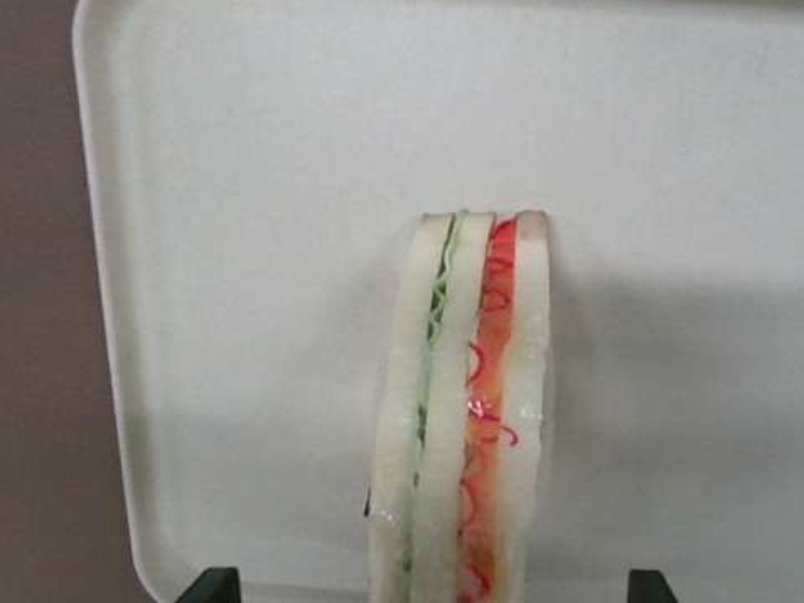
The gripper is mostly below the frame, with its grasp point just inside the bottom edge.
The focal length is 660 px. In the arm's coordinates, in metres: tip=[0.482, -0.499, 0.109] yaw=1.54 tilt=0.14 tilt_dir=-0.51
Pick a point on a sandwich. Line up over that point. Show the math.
Sandwich: at (459, 445)
Going straight down, the gripper lands at: (446, 547)
Error right in the image ≈ 0.002 m
Error up in the image ≈ 0.022 m
Image right, in the arm's axes = (cos(yaw), sin(yaw)) = (cos(1.54), sin(1.54)) = (0.031, 1.000)
Image up, in the arm's axes = (-sin(yaw), cos(yaw)) = (-1.000, 0.031)
Move = error right * image right + error up * image up = 0.002 * (0.031, 1.000) + 0.022 * (-1.000, 0.031) = (-0.022, 0.003) m
Goal = tip + move = (0.482, -0.499) + (-0.022, 0.003) = (0.460, -0.496) m
Length of the move = sqrt((-0.022)^2 + 0.003^2) = 0.022 m
Lined up before moving (within 0.02 m)? 0.022 >= 0.02, so no
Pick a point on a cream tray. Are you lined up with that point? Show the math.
Cream tray: at (754, 192)
Going straight down, the gripper lands at: (446, 547)
Error right in the image ≈ 0.102 m
Error up in the image ≈ 0.089 m
Image right, in the arm's axes = (cos(yaw), sin(yaw)) = (cos(1.54), sin(1.54)) = (0.031, 1.000)
Image up, in the arm's axes = (-sin(yaw), cos(yaw)) = (-1.000, 0.031)
Move = error right * image right + error up * image up = 0.102 * (0.031, 1.000) + 0.089 * (-1.000, 0.031) = (-0.086, 0.105) m
Goal = tip + move = (0.482, -0.499) + (-0.086, 0.105) = (0.396, -0.394) m
Length of the move = sqrt((-0.086)^2 + 0.105^2) = 0.136 m
Lined up (within 0.02 m)? 0.136 >= 0.02, so no
